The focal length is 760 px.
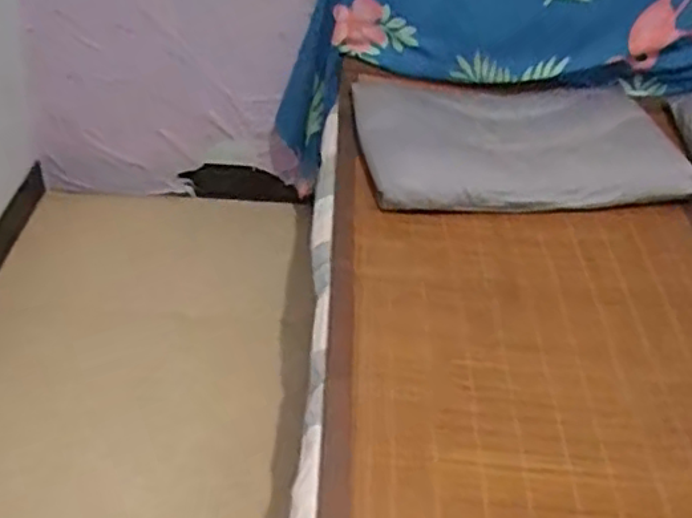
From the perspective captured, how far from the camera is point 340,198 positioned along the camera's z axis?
1.558 meters

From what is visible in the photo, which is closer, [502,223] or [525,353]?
[525,353]

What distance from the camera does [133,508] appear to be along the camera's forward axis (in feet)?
4.872

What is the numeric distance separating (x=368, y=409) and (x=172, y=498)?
1.938 feet

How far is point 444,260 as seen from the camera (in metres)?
1.486

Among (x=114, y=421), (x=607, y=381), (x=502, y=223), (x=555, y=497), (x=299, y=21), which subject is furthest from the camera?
(x=299, y=21)

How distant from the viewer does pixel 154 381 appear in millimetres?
1821

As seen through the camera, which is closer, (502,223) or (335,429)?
(335,429)

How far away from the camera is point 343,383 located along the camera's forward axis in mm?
1160

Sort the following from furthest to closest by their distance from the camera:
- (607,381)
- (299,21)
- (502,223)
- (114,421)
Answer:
(299,21)
(114,421)
(502,223)
(607,381)

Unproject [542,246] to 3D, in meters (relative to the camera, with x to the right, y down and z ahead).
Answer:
(0.392, -0.025, 1.520)

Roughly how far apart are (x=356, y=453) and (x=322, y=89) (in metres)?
1.123

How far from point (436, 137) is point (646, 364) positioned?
635 millimetres

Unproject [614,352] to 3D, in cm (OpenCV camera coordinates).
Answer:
(47.2, 16.5, 133.9)

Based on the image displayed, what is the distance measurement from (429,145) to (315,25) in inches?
18.99

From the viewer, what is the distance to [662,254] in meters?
1.523

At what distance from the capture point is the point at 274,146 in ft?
6.994

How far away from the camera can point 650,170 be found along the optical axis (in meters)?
1.630

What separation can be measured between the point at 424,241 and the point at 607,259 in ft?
1.185

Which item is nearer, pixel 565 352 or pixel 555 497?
pixel 555 497

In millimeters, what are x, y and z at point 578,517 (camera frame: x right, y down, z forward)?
(318, 353, 1041)

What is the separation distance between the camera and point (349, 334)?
49.88 inches

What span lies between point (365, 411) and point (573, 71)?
114.3cm
